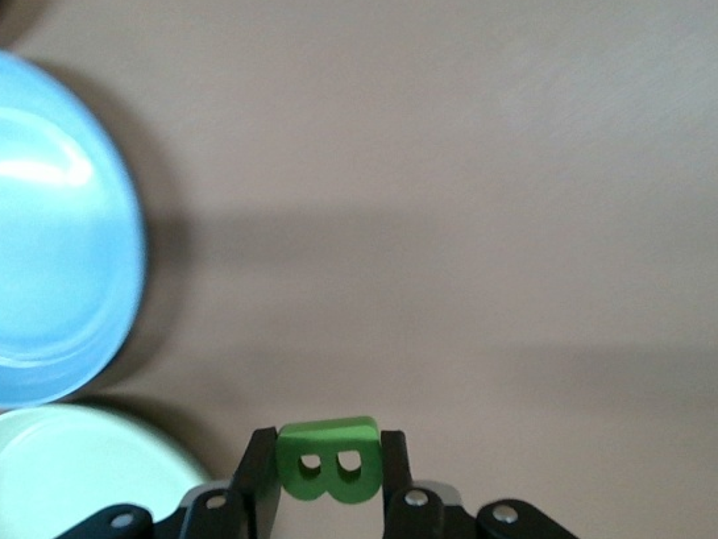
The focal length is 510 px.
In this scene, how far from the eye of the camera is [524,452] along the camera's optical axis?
0.927 ft

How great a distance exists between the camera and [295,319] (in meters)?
0.286

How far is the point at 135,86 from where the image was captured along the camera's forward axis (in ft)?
0.899

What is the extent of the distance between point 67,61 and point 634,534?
40.9 centimetres

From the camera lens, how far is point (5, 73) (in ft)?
0.862

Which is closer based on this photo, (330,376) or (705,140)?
(705,140)

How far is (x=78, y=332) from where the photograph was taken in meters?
0.299

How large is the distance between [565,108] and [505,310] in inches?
4.12

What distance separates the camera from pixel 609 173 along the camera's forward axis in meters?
0.248

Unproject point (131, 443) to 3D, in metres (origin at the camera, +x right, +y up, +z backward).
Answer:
(-0.139, -0.106, -0.310)

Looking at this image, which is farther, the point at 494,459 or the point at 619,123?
the point at 494,459

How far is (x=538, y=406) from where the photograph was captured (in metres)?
0.276

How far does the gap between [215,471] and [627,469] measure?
0.786ft

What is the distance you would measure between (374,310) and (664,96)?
0.176m

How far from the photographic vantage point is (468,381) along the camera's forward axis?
279 mm

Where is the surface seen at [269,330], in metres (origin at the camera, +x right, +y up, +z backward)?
(-0.051, -0.034, -0.290)

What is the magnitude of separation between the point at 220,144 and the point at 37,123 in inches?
4.01

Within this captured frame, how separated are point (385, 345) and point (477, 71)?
0.149 m

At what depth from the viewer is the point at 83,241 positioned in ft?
0.950

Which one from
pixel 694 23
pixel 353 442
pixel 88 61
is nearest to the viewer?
pixel 353 442

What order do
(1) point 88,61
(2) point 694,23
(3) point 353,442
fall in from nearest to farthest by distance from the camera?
(3) point 353,442, (2) point 694,23, (1) point 88,61

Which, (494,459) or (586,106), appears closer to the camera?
(586,106)

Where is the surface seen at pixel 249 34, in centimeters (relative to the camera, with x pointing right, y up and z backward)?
(-5.6, 12.0, -26.0)
